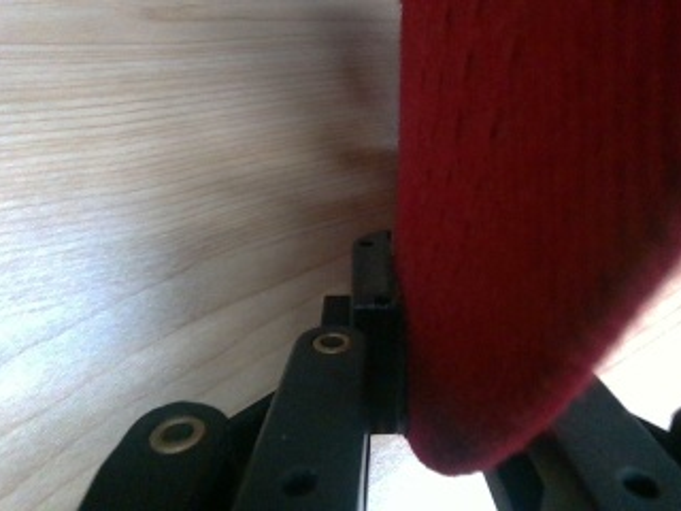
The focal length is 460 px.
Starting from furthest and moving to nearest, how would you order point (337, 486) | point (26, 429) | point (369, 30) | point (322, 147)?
point (369, 30)
point (322, 147)
point (26, 429)
point (337, 486)

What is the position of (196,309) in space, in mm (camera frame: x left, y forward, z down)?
(36, 116, 13)

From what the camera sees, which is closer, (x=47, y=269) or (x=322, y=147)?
(x=47, y=269)

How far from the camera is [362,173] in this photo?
14.8 centimetres

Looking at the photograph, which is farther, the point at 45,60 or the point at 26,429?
the point at 45,60

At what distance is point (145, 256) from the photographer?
0.389 feet

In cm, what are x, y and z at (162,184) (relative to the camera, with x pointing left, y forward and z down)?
(4.9, 12.8, -2.0)

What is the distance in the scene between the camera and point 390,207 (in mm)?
145

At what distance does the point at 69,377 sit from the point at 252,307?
4.3 centimetres

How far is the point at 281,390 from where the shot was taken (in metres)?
0.07

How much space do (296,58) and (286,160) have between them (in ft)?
0.15

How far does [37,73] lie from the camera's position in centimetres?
13.3

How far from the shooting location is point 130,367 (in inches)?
4.21

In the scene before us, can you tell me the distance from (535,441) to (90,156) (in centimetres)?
12.5

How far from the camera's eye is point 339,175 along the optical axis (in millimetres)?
145

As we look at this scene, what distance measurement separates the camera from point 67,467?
0.10m

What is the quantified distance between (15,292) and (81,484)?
45 mm
